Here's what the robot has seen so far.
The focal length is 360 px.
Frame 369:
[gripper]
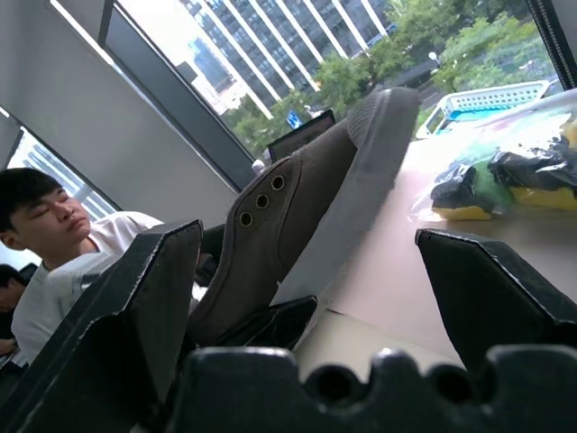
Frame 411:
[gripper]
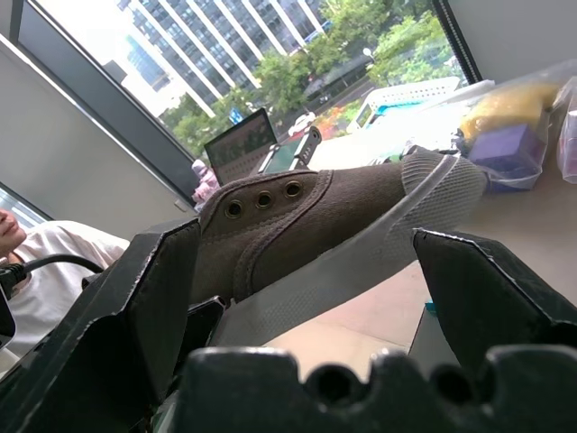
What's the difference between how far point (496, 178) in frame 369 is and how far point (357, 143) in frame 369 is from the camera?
23.0 centimeters.
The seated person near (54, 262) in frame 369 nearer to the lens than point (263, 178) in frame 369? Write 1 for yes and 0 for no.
0
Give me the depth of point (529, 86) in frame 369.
The camera is 63.0 centimeters from point (529, 86) in frame 369.
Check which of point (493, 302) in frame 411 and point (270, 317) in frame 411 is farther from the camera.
My answer is point (270, 317) in frame 411.
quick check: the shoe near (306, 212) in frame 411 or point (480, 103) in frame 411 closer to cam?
the shoe near (306, 212) in frame 411
